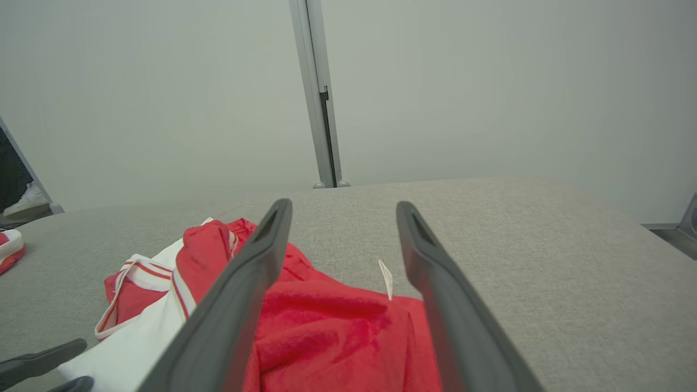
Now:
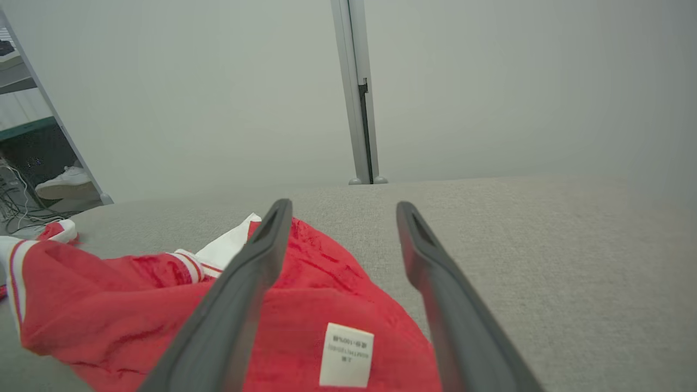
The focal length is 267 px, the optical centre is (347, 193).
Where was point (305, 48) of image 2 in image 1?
[266, 55]
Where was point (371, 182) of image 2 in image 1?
[335, 185]
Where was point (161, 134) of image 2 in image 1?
[117, 139]
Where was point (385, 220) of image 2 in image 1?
[339, 221]
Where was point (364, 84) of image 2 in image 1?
[324, 91]
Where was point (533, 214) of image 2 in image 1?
[470, 212]
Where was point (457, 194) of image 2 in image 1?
[407, 196]
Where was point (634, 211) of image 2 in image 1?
[555, 207]
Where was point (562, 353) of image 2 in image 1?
hidden
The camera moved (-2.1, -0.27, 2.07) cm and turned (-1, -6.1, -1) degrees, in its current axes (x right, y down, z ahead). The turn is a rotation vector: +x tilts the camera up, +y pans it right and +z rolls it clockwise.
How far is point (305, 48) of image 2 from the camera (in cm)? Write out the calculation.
In image 1: (266, 55)
Lens distortion: small
Corrected for the turn = (266, 55) rotated by (1, 6.1, 1) degrees = (298, 52)
Parallax in x = 298 - 305 = -7 px, too small to triangulate
Estimated depth ≈ 59.8 cm
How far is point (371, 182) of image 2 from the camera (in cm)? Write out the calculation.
In image 1: (335, 185)
Lens distortion: small
Corrected for the turn = (335, 185) rotated by (1, 6.1, 1) degrees = (364, 180)
Parallax in x = 364 - 371 = -7 px, too small to triangulate
Estimated depth ≈ 74.7 cm
